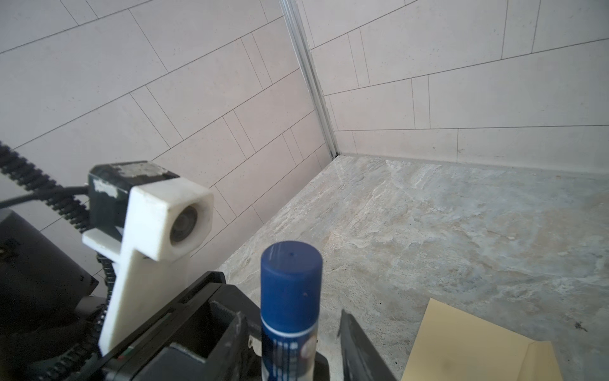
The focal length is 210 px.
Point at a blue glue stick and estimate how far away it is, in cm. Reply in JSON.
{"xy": [286, 343], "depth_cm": 8.2}
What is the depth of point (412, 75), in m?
0.503
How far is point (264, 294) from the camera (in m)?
0.082
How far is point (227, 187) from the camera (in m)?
0.645
